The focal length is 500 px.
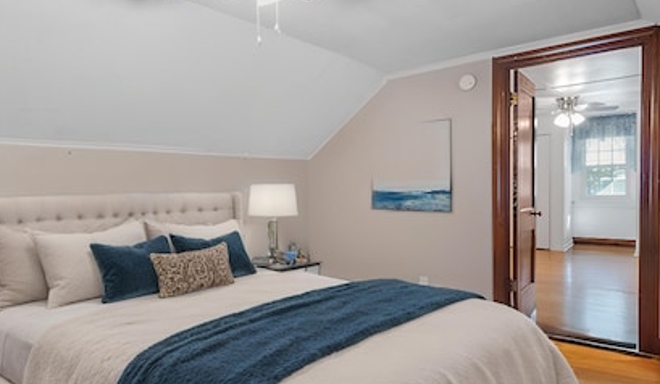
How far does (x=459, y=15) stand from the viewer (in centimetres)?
331

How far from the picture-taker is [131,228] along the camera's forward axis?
120 inches

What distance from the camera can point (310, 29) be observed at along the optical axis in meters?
3.53

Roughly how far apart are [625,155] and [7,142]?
9.36m

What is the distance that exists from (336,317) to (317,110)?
9.28 ft

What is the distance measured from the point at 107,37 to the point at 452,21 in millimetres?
2174

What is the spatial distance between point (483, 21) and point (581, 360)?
238cm

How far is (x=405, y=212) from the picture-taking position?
4.65 m

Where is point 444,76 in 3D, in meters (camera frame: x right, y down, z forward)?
(0.95, -0.97, 4.43)

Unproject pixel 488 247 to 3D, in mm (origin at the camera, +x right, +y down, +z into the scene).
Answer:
(1268, 461, 4215)

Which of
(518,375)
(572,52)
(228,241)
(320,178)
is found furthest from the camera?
(320,178)

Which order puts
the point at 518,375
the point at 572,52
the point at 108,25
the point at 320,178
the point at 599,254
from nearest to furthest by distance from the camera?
the point at 518,375 < the point at 108,25 < the point at 572,52 < the point at 320,178 < the point at 599,254

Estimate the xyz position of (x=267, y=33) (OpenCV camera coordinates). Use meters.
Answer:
(-0.45, -1.10, 3.48)

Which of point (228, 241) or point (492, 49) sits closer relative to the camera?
point (228, 241)

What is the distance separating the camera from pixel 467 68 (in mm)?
4311

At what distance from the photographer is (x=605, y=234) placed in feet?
30.5

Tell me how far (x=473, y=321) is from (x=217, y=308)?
46.2 inches

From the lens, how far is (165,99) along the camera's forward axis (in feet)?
11.2

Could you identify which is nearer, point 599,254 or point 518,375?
point 518,375

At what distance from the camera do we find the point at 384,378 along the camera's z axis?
1.59 metres

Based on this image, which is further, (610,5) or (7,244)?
(610,5)

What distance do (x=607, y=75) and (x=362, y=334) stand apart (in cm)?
492

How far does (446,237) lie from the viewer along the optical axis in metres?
4.43
